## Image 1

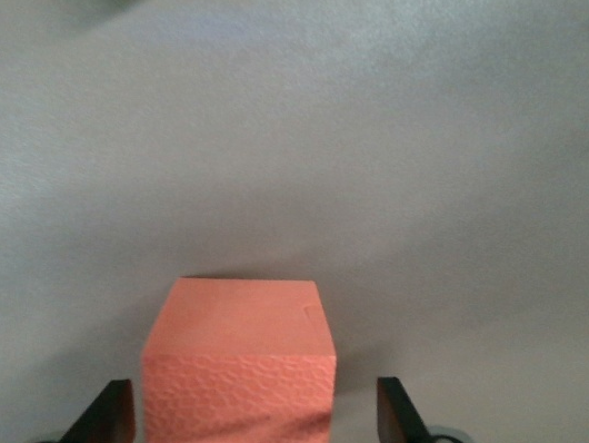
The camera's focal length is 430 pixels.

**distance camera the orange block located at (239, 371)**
Approximately 12.3 centimetres.

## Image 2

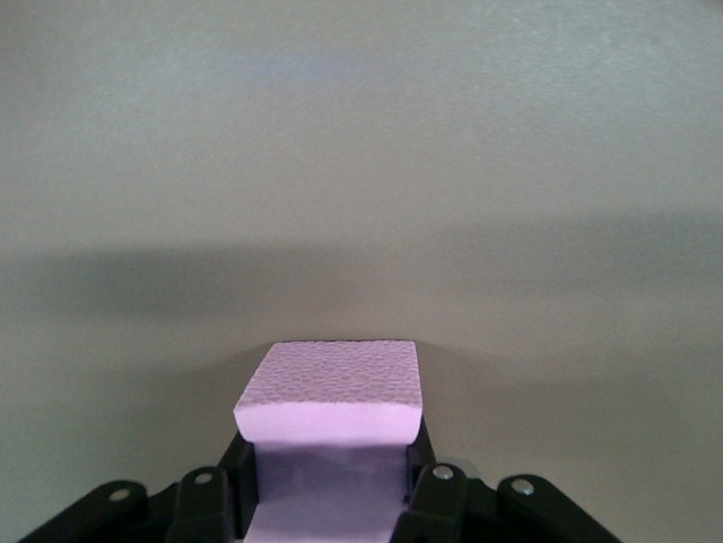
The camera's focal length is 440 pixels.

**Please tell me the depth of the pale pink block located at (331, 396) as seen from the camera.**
It's roughly 13.1 centimetres from the lens.

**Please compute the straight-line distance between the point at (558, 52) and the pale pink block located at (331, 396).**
It comes to 14.5 centimetres.

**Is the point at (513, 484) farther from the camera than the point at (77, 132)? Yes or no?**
no

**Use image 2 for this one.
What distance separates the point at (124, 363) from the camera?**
Estimated at 19.5 centimetres.

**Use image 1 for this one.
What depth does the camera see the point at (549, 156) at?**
It's about 18.1 centimetres away.

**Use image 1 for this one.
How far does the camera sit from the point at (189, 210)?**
Looks like 17.6 centimetres.

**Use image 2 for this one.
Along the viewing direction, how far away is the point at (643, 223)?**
That's 17.1 centimetres.

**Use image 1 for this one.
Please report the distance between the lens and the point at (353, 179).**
Roughly 17.8 centimetres from the viewpoint.

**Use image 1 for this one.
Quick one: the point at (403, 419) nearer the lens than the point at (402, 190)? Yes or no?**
yes

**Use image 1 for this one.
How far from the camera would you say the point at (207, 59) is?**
Somewhere near 16.4 centimetres.

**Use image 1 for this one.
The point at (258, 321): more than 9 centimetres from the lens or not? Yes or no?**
yes

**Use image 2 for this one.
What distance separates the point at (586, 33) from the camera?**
Depth: 15.6 centimetres.

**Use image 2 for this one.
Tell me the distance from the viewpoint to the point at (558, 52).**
15.8 centimetres, roughly.

